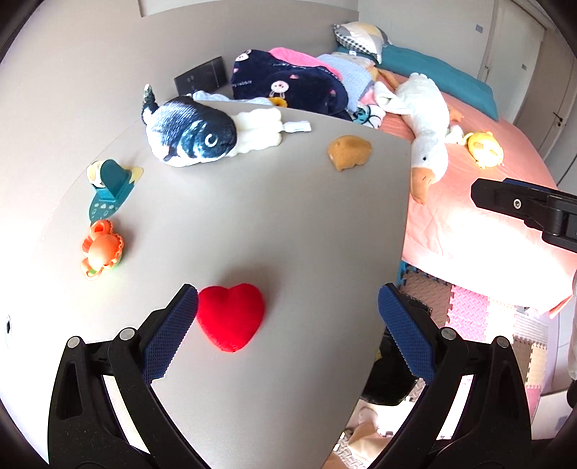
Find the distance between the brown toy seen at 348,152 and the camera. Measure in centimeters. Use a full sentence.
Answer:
The depth of the brown toy seen at 348,152 is 20.3 cm.
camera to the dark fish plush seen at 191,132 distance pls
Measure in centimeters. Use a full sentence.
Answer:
In camera coordinates, the dark fish plush seen at 191,132 has a depth of 18.2 cm.
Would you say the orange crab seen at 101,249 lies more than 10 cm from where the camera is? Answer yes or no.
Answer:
yes
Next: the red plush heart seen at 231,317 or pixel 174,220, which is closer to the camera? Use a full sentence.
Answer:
Weighing the red plush heart seen at 231,317 against pixel 174,220 for camera distance, the nearer is the red plush heart seen at 231,317.
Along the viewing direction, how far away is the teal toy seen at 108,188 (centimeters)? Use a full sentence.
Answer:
The teal toy seen at 108,188 has a depth from the camera of 20.4 cm.
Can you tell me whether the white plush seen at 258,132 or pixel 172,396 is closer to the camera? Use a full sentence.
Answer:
Looking at the white plush seen at 258,132 and pixel 172,396, what sits nearer the lens is pixel 172,396.
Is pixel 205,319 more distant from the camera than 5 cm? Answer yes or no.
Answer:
yes
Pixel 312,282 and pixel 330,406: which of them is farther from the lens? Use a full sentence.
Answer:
When pixel 312,282 and pixel 330,406 are compared by camera distance, the farther is pixel 312,282.
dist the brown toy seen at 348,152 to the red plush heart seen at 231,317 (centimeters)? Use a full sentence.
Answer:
A straight line from the brown toy seen at 348,152 to the red plush heart seen at 231,317 would be 17.8 cm long.
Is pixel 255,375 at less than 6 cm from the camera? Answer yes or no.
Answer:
no
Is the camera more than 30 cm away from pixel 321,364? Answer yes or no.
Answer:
no
